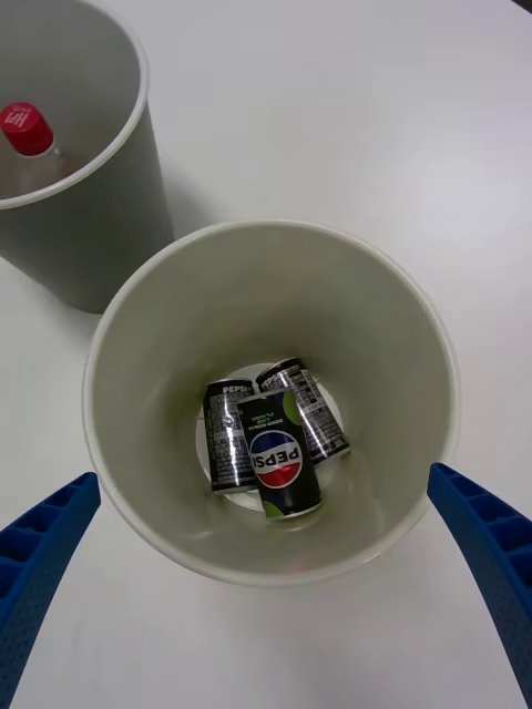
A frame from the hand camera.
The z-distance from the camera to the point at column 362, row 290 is 29 cm.
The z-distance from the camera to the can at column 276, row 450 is 37 cm.
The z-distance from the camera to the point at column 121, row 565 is 41 cm.
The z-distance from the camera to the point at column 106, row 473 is 22 cm.
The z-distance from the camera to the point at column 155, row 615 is 40 cm.
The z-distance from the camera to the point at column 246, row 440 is 38 cm.
